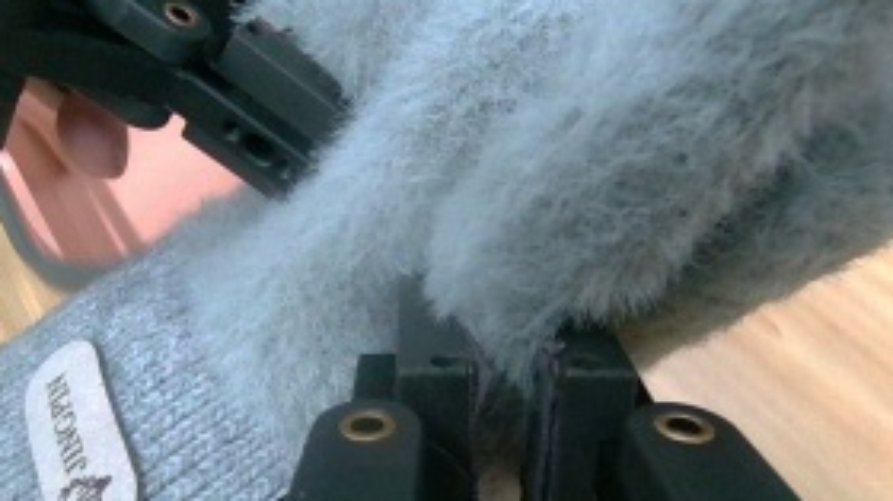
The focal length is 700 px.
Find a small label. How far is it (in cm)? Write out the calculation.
Position in the image: (81, 438)
Endpoints: (32, 457), (118, 432)
Apparent size = sqrt((118 - 32)**2 + (457 - 432)**2) = 90 px
Physical size ~ 1.5 cm
Depth = focal length * physical size / apparent size = 700 * 1.5 / 90 = 11.7 cm
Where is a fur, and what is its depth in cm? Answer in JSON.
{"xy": [636, 97], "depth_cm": 7.5}
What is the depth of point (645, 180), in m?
0.076
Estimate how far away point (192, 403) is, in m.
0.113
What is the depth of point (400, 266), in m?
0.093
